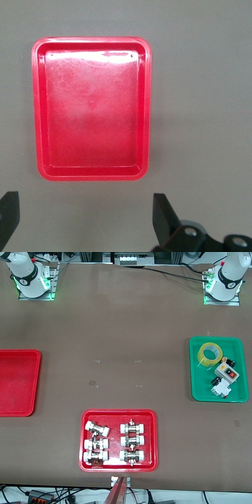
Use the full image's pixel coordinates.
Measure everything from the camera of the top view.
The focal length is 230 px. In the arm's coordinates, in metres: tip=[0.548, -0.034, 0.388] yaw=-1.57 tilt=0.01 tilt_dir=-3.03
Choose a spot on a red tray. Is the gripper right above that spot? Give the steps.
Red tray: pixel (38, 109)
Going straight down, the gripper lands at: (96, 118)
Error right in the picture ≈ -0.131 m
Error up in the picture ≈ 0.028 m
Picture right, in the arm's axes = (cos(yaw), sin(yaw)) = (cos(-1.57), sin(-1.57)) = (0.001, -1.000)
Picture up, in the arm's axes = (-sin(yaw), cos(yaw)) = (1.000, 0.001)
Move = error right * picture right + error up * picture up = -0.131 * (0.001, -1.000) + 0.028 * (1.000, 0.001) = (0.028, 0.131) m
Goal = tip + move = (0.548, -0.034) + (0.028, 0.131) = (0.576, 0.097) m
Distance to move = sqrt(0.028^2 + 0.131^2) = 0.134 m
Lined up (within 0.02 m)? 0.134 >= 0.02, so no
